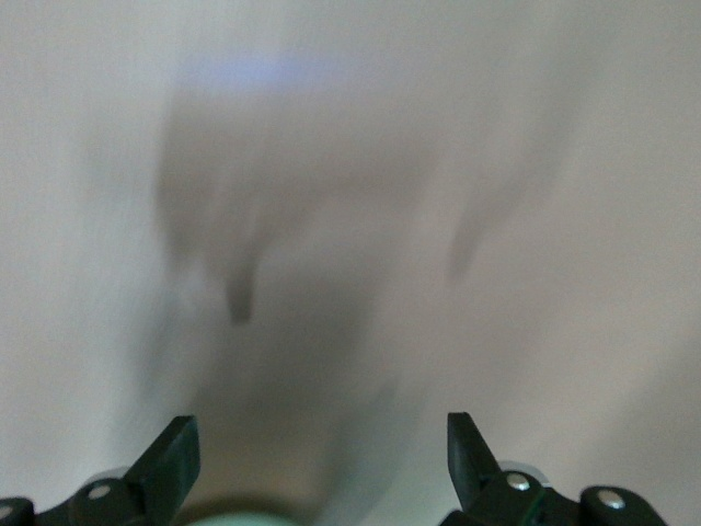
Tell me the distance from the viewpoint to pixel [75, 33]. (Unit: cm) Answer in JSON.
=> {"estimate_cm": 13.1}
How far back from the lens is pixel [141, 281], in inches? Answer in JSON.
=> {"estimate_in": 6.7}
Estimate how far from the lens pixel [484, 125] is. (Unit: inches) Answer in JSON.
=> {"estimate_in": 6.7}
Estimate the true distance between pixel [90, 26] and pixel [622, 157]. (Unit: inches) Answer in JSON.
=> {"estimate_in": 8.4}
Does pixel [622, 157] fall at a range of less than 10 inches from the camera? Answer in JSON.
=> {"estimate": true}
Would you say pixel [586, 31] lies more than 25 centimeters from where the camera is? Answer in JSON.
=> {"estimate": false}
